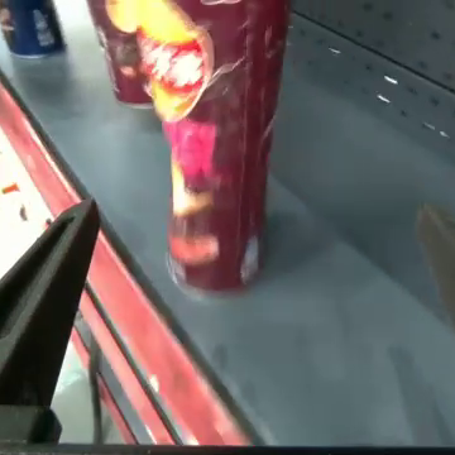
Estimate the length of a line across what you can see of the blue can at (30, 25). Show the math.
Actual span ≈ 6.2 cm
Edge pixels: (2, 31), (57, 20)
Span in pixels = sqrt((57 - 2)^2 + (31 - 20)^2) = 56 px
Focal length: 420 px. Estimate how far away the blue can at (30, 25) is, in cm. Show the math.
Distance from the camera = focal length * actual span / span in pixels = 420 * 6.2 / 56 = 46.5 cm
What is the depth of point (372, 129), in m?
0.43
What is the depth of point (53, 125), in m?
0.41
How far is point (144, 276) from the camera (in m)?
0.29
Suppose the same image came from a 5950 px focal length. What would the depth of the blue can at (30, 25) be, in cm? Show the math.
Distance from the camera = focal length * actual span / span in pixels = 5950 * 6.2 / 56 = 658.8 cm
